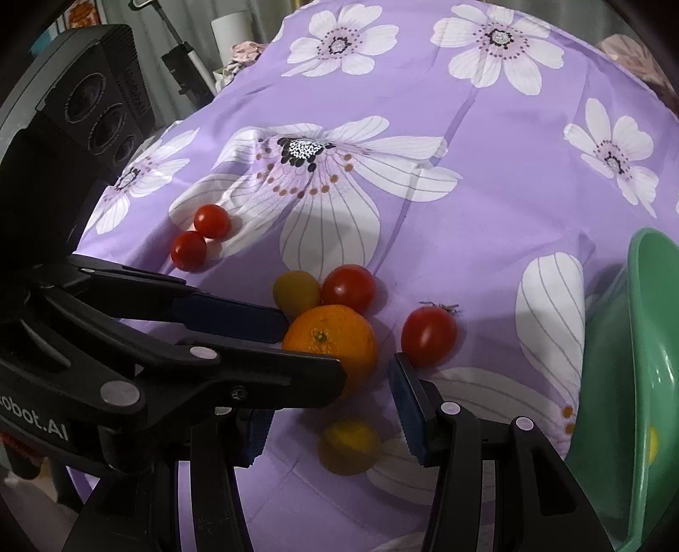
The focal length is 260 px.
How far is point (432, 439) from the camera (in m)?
0.067
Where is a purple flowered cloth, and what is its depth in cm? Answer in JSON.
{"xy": [465, 152], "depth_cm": 20.7}
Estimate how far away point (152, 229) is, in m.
0.155
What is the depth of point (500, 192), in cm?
17.1
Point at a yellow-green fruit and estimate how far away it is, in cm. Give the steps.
Position in the image: (296, 288)
Opposite edges: (275, 302), (316, 281)
Size in the image = √((316 − 275)² + (302 − 281)²) = 46 px
Real size ≈ 2.4 cm
Distance from the camera = focal length × real size ÷ size in the image = 260 × 2.4 ÷ 46 = 13.6 cm
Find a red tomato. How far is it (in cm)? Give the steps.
Position in the image: (350, 286)
Opposite edges: (325, 280), (376, 293)
Size in the image = √((376 − 325)² + (293 − 280)²) = 53 px
Real size ≈ 2.7 cm
Distance from the camera = focal length × real size ÷ size in the image = 260 × 2.7 ÷ 53 = 13.2 cm
